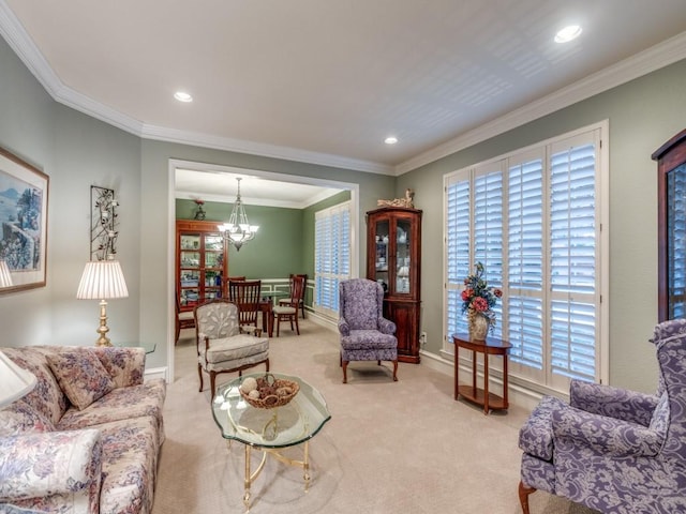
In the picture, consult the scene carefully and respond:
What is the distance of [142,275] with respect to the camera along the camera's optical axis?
345 centimetres

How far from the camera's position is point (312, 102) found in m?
2.90

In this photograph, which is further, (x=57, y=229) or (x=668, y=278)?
(x=57, y=229)

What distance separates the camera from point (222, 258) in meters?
6.94

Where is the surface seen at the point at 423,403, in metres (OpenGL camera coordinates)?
(0.79, -1.43, -3.08)

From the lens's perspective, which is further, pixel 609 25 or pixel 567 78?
pixel 567 78

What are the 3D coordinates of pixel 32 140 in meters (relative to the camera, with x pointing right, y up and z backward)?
(-2.31, 0.87, -2.35)

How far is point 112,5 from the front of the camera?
1.80m

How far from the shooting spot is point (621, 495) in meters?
1.34

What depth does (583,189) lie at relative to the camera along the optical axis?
2.60 meters

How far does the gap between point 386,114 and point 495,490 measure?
3.12 meters

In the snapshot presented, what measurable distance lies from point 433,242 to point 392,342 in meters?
1.44

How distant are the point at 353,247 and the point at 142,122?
2.95 metres

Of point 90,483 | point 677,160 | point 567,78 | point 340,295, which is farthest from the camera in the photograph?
point 340,295

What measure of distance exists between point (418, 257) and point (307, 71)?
2729mm

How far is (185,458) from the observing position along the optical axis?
7.09 ft

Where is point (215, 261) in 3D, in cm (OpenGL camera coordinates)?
(-278, -11, -689)

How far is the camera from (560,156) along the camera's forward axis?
2754 millimetres

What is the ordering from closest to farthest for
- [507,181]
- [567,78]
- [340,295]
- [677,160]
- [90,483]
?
[90,483]
[677,160]
[567,78]
[507,181]
[340,295]

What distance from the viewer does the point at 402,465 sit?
6.94 ft

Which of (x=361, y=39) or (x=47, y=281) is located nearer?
(x=361, y=39)

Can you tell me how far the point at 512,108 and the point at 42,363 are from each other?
4.13 meters

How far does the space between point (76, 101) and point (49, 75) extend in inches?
14.1
